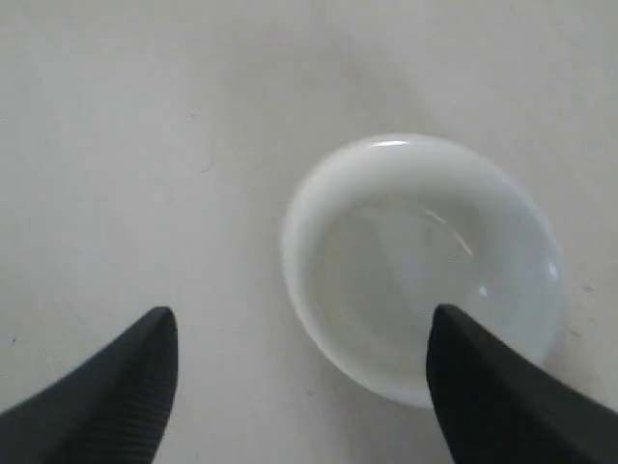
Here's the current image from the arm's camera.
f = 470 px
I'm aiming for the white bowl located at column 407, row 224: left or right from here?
right
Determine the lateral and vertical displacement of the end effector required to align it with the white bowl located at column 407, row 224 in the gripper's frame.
right by 6.1 cm and down by 3.2 cm
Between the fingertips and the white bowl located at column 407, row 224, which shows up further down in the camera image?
the fingertips
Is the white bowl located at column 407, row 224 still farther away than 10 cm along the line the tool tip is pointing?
yes
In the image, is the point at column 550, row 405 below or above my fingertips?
below
